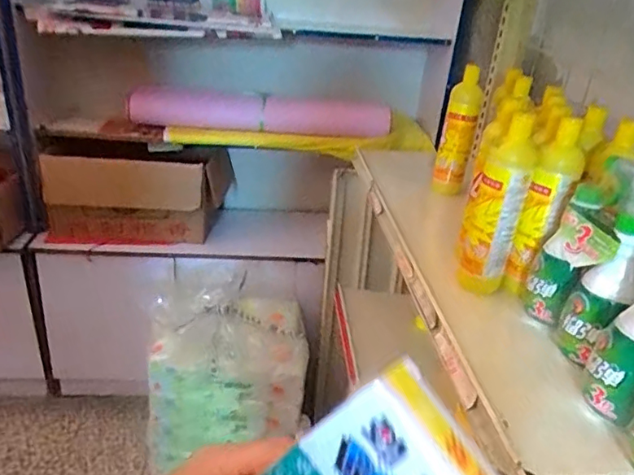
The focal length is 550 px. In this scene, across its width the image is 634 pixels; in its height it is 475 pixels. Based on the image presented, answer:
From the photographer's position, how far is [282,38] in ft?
5.089

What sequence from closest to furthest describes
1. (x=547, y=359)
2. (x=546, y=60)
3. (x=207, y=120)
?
1. (x=547, y=359)
2. (x=546, y=60)
3. (x=207, y=120)

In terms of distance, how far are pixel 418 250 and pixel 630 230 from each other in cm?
54.0

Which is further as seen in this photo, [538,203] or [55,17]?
[55,17]

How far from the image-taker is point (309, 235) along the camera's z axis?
1.805m

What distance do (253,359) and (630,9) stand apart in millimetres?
1113

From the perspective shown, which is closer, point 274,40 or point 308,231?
point 274,40

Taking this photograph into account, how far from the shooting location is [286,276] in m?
1.639

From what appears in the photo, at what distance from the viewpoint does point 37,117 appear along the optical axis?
4.690 ft

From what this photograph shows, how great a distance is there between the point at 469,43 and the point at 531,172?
1.039m

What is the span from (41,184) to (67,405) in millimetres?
765

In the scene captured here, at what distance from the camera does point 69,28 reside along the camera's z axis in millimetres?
1215

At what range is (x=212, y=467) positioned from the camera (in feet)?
0.887

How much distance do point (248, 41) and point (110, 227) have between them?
0.660 meters

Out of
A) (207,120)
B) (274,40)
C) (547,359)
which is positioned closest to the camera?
(547,359)

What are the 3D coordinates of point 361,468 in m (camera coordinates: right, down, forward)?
(0.017, 0.088, 0.209)

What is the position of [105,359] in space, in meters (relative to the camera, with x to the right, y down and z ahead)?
(-0.715, 0.414, 1.853)

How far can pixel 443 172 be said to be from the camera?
101.0 cm

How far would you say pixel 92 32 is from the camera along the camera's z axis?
1.241 meters

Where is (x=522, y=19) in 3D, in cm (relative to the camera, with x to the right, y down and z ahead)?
(43.8, -46.3, 116.5)

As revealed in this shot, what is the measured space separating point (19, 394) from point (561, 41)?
1.929 meters

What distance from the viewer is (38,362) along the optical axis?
1.856m

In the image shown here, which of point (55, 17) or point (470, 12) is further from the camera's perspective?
point (470, 12)
